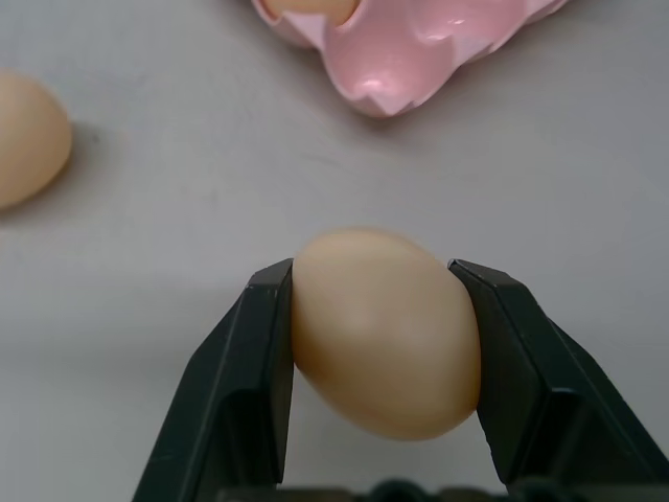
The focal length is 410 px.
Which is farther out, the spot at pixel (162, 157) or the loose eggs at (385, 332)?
Of the pair the spot at pixel (162, 157) and the loose eggs at (385, 332), the one farther out is the spot at pixel (162, 157).
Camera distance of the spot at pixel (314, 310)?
Seen from the camera, the spot at pixel (314, 310) lies at a depth of 8.0 cm.
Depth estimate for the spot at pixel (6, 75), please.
The distance between the camera and the spot at pixel (6, 75) comes out to 12.2 cm.
